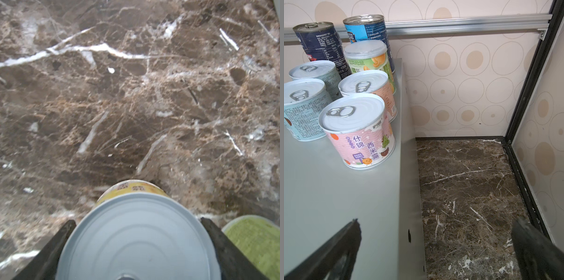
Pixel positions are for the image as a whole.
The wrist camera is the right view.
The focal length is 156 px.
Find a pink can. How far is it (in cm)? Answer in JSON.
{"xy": [358, 130], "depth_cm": 16.8}
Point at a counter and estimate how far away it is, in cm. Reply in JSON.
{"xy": [298, 194], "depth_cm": 18.2}
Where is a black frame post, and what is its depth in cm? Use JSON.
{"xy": [526, 97], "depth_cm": 60.2}
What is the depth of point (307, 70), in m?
0.28
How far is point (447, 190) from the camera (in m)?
0.56
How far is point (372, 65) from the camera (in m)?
0.28
